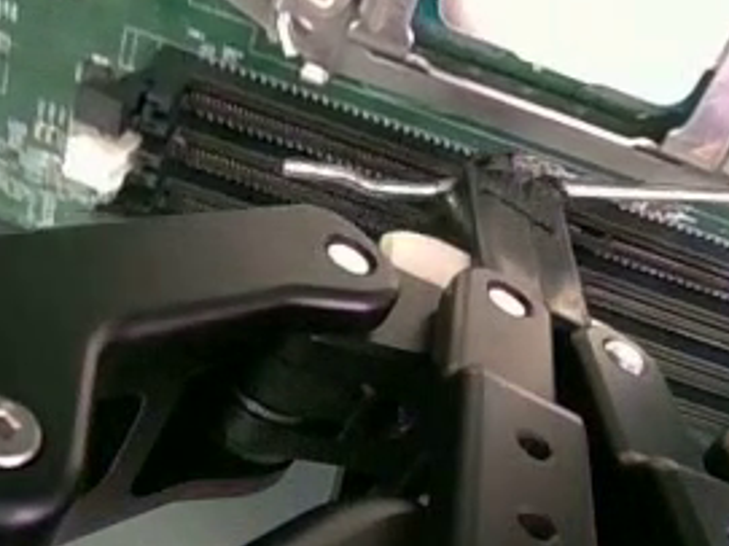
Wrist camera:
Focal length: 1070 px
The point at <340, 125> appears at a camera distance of 168 mm.
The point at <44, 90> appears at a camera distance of 177 mm.
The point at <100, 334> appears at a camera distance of 86 mm.
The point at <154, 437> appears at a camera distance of 102 mm.
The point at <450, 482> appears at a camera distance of 85 mm.
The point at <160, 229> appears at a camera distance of 103 mm.
